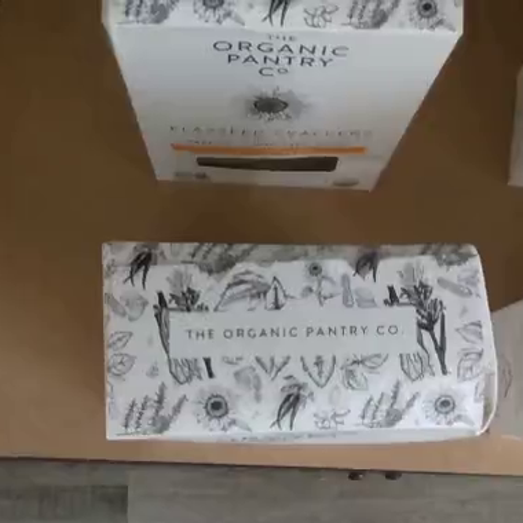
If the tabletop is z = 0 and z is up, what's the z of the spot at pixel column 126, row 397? 0.183 meters
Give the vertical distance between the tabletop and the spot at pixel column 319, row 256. 0.189 meters
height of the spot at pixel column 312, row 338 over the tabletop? 0.189 meters
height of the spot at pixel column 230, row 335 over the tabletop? 0.187 meters
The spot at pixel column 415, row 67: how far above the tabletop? 0.151 meters
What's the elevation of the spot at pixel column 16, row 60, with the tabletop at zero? 0.000 meters
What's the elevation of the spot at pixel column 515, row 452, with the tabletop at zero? 0.000 meters
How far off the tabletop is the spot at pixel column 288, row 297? 0.189 meters
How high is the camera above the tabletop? 0.444 meters
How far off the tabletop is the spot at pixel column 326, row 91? 0.130 meters
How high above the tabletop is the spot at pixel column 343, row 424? 0.182 meters
